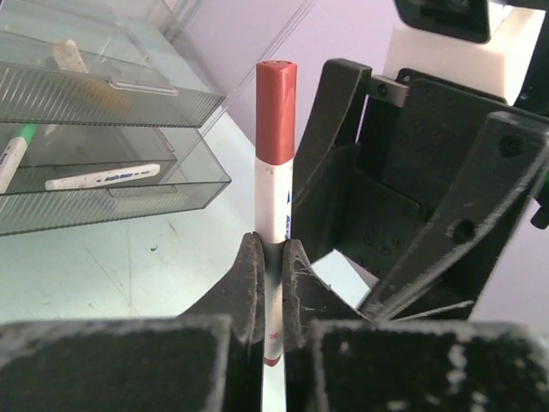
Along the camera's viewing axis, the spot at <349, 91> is 16.9 centimetres out.
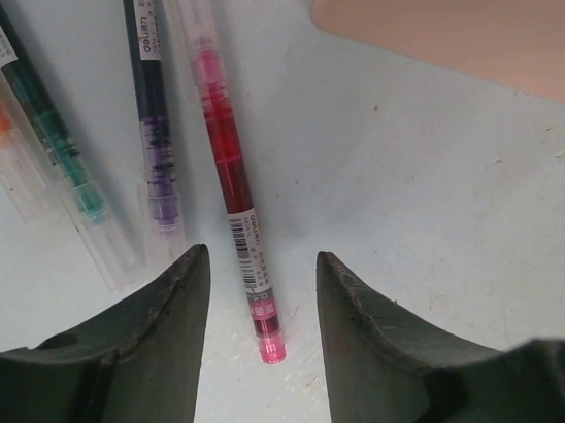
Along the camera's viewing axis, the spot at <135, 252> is 15.8 centimetres out.
